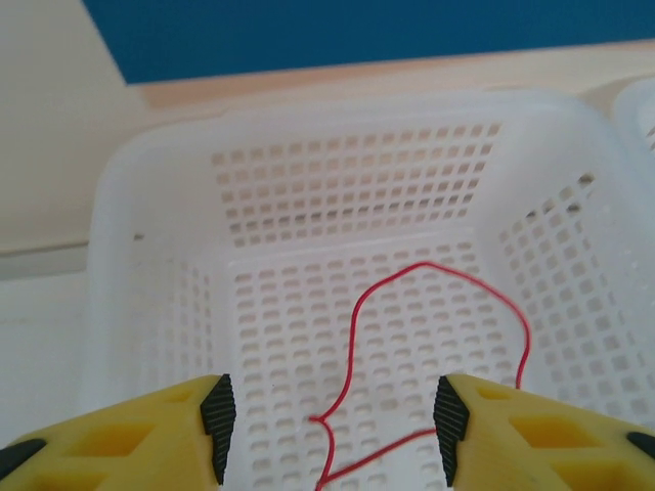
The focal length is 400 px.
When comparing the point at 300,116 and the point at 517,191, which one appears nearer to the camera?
the point at 300,116

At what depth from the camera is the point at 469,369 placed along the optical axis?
0.250 metres

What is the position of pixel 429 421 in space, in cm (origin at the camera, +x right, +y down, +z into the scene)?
(6.0, 10.5, 23.8)

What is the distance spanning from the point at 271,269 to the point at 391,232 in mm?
87

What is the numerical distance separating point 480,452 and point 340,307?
19.6cm

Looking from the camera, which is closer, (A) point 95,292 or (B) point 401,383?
(A) point 95,292

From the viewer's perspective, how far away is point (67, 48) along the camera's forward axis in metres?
0.159

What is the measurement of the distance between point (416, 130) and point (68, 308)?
247 mm

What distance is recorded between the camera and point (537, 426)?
2.82 inches

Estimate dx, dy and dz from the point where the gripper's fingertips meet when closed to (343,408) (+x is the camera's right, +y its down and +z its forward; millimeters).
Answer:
(8, 62, 145)

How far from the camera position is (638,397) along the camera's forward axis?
19.6cm

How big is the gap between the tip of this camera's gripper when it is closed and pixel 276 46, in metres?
0.148

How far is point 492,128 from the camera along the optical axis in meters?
0.225

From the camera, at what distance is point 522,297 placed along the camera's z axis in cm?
26.0

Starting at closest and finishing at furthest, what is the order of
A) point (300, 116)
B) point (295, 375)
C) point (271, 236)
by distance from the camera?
point (300, 116), point (295, 375), point (271, 236)

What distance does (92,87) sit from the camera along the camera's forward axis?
6.97 inches

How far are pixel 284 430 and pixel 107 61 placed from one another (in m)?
0.206

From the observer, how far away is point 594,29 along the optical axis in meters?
0.195

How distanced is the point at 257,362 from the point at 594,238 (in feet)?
0.668

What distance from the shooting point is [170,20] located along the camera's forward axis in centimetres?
15.6

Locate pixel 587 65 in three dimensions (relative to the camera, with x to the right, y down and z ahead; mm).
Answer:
(142, -98, 217)

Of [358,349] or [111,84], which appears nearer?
[111,84]

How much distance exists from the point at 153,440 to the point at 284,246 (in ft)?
0.694

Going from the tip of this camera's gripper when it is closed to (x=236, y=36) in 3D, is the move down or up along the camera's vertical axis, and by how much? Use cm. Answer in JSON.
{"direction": "up", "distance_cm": 12.2}

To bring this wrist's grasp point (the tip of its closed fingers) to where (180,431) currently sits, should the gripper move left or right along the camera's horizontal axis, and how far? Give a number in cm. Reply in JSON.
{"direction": "left", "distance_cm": 2.6}

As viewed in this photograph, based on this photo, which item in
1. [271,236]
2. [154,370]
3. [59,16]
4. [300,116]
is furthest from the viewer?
[271,236]

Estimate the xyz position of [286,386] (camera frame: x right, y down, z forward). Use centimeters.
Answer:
(-2.5, 8.5, 24.2)
